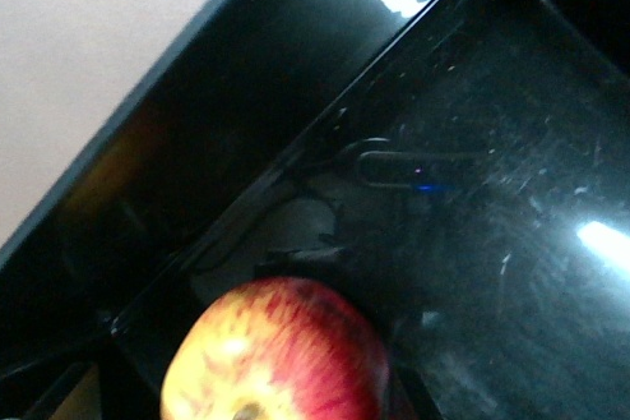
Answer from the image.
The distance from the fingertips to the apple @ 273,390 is 1.4 in.
